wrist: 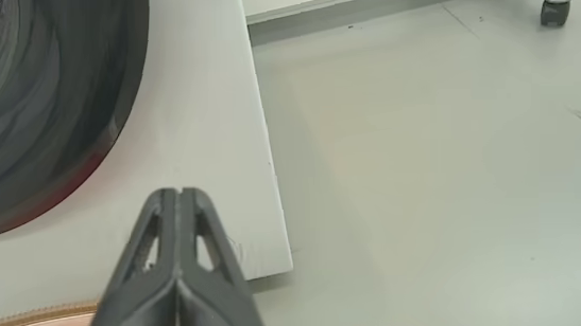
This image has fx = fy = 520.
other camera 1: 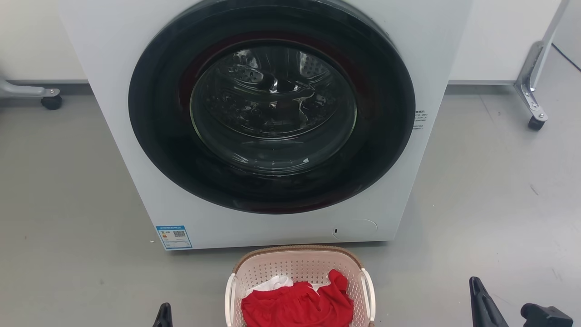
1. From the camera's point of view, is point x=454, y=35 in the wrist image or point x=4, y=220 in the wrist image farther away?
point x=454, y=35 in the wrist image
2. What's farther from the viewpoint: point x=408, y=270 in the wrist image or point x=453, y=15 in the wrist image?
point x=453, y=15 in the wrist image
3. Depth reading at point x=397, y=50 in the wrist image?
1096 mm
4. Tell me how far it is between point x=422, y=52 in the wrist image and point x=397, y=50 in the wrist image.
47 mm
